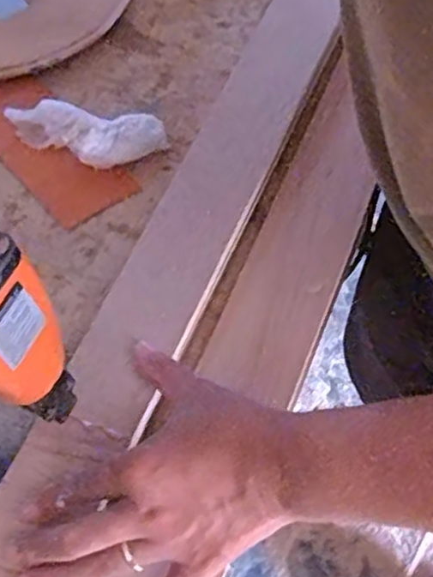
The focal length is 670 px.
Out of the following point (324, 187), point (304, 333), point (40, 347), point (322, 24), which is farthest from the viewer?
point (322, 24)

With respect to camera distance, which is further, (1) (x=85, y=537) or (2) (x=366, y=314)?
(2) (x=366, y=314)

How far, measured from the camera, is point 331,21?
0.60 meters

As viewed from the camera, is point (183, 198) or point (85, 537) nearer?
point (85, 537)

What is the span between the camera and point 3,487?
0.41m

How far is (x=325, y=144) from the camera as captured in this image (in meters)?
0.56

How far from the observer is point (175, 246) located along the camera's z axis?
1.633 ft

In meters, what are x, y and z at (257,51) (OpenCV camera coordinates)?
(0.036, -0.202, 0.589)

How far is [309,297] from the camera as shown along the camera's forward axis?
493mm

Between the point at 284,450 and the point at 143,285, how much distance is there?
0.596ft

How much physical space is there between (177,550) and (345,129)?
371 millimetres

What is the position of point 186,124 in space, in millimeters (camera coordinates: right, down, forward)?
(-25, -139, 587)

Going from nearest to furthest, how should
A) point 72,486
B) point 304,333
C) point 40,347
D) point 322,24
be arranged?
point 40,347
point 72,486
point 304,333
point 322,24

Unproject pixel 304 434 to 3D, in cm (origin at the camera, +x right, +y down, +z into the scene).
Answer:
(4.7, 7.8, 35.0)

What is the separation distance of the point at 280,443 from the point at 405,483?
73 millimetres

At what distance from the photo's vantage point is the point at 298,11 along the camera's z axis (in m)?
0.61

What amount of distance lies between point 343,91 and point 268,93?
2.81 inches

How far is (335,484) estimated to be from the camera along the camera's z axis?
327mm

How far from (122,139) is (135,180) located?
3.4cm

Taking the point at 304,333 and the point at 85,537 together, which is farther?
the point at 304,333

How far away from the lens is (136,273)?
0.49 meters

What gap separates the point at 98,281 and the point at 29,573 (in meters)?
0.22

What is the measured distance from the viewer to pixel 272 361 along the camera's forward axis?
466 mm
